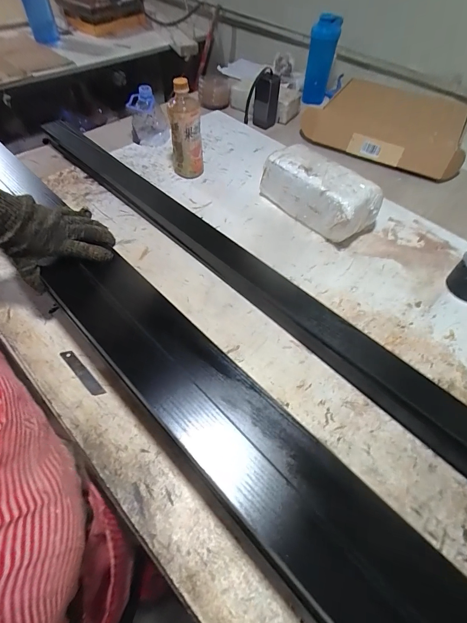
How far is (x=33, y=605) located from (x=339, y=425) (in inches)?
15.46

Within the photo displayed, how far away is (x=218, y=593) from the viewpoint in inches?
13.98

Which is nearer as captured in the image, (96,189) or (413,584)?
(413,584)

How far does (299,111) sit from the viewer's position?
3.484 ft

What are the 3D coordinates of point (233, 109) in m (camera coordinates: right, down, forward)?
(0.001, -0.695, 1.132)

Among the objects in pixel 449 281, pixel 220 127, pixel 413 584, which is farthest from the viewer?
pixel 220 127

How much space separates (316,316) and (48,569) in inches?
17.03

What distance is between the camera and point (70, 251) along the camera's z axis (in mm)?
489

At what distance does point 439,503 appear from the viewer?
423mm

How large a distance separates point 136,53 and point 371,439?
204.6cm

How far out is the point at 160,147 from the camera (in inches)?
36.33

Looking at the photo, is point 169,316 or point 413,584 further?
point 169,316

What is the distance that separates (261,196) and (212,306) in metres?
0.368

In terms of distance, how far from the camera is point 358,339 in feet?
1.650

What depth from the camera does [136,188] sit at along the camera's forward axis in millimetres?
734

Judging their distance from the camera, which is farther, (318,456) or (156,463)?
(156,463)

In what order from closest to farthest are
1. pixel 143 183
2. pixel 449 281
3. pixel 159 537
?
1. pixel 159 537
2. pixel 449 281
3. pixel 143 183

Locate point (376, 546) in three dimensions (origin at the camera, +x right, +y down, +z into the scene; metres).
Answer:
(0.131, 0.216, 0.303)

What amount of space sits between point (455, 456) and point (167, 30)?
2.178m

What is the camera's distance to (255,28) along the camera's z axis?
1703 mm

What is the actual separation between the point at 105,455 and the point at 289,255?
0.486 meters

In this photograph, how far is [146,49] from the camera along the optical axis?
67.25 inches

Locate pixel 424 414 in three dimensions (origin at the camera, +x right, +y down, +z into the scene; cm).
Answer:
(25.9, 14.0, 44.7)
